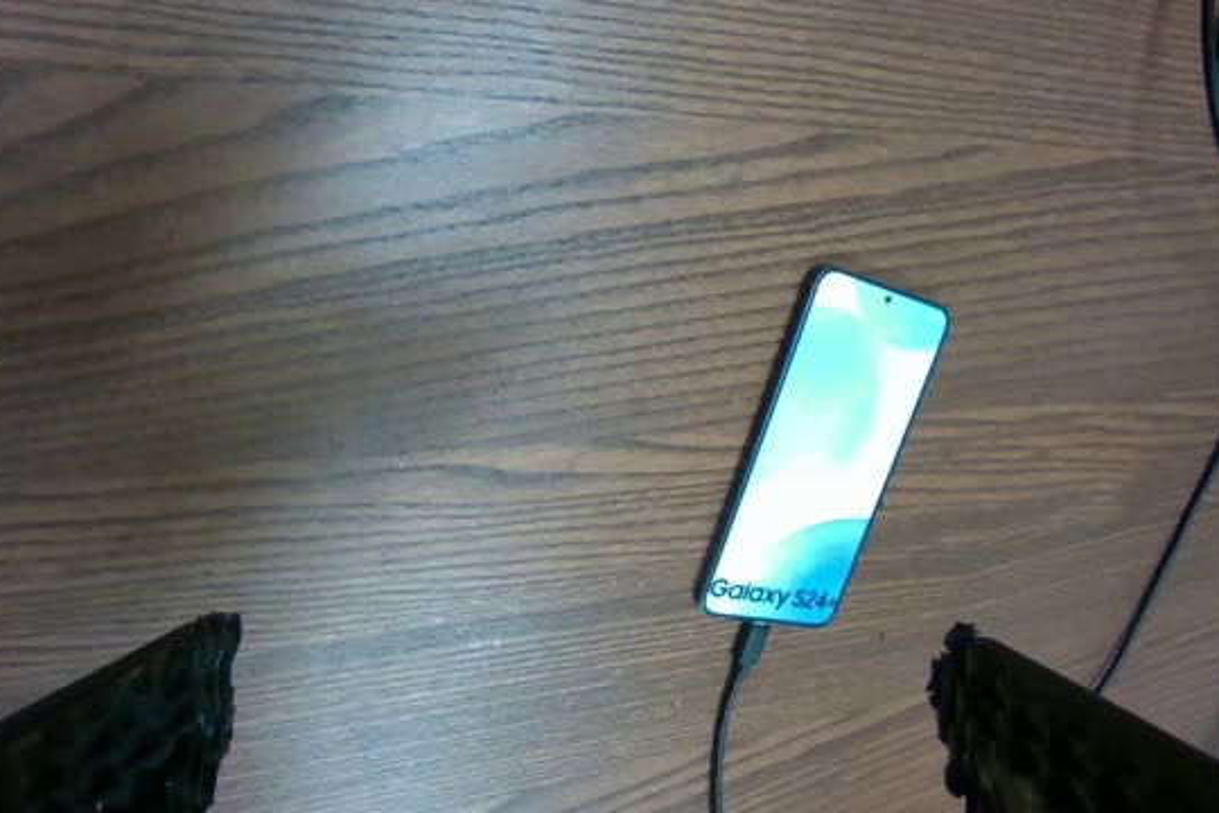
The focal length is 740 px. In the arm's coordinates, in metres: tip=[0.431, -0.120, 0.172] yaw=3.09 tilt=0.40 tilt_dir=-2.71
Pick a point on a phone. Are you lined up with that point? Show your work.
Phone: pixel (865, 330)
Spot straight below the gripper: (417, 372)
Offset right in the picture ≈ 0.183 m
Offset up in the picture ≈ 0.007 m
Picture right, in the arm's axes = (cos(yaw), sin(yaw)) = (cos(3.09), sin(3.09)) = (-0.999, 0.052)
Picture up, in the arm's axes = (-sin(yaw), cos(yaw)) = (-0.052, -0.999)
Move = offset right · picture right + offset up · picture up = 0.183 · (-0.999, 0.052) + 0.007 · (-0.052, -0.999) = (-0.183, 0.003) m
New position = tip + move = (0.431, -0.120) + (-0.183, 0.003) = (0.248, -0.117) m
Distance to move = √((-0.183)² + 0.003²) = 0.183 m
Lined up (within 0.02 m)? 0.183 ≥ 0.02, so no
